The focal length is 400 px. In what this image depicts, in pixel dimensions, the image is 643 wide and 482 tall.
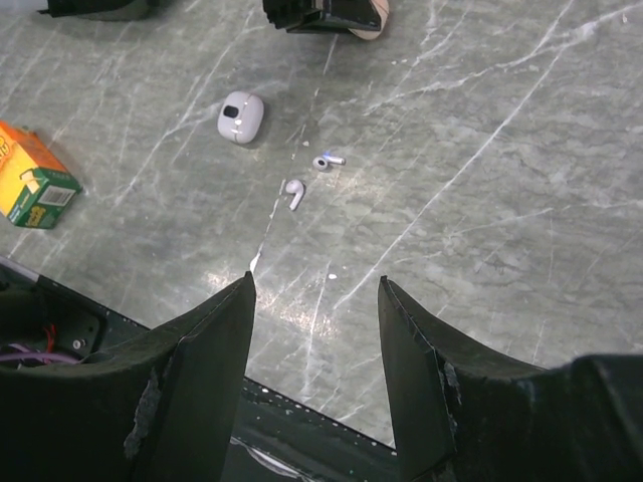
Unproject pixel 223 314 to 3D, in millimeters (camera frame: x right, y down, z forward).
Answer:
(-29, 21, 107)

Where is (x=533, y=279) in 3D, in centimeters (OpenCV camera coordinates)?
(18.7, 3.7, 35.8)

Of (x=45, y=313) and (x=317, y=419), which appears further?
(x=45, y=313)

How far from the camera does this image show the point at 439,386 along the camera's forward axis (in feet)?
0.22

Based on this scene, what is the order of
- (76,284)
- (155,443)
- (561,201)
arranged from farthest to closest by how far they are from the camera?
(76,284), (561,201), (155,443)

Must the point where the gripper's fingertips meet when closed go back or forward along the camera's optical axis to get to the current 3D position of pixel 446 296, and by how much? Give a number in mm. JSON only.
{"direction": "forward", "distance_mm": 226}

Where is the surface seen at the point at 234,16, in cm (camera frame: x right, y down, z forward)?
(-10.8, -25.5, 45.0)

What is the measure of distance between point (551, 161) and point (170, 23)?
45.1 cm

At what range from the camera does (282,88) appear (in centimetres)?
43.0

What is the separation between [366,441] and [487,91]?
35.9cm

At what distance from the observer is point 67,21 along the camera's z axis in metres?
0.51

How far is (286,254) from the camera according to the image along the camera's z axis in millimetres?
417

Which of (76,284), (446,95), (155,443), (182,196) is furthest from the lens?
(76,284)

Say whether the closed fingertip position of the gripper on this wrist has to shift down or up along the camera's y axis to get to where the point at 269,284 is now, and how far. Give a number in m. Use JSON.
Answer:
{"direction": "down", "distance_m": 0.030}

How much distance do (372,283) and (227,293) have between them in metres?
0.28

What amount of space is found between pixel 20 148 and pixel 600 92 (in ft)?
2.02

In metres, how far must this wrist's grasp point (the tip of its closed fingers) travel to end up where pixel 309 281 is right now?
0.26

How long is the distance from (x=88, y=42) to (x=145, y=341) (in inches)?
22.30

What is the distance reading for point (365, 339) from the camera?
1.284ft

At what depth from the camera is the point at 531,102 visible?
36.8cm

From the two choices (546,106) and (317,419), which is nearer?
(546,106)

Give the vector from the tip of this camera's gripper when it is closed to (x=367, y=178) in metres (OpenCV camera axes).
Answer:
(0.044, -0.080, 0.252)

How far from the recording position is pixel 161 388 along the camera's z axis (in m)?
0.07

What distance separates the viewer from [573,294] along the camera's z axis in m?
0.35

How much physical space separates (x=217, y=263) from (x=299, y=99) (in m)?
0.20

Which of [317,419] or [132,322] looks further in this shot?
[132,322]

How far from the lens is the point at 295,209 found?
417mm
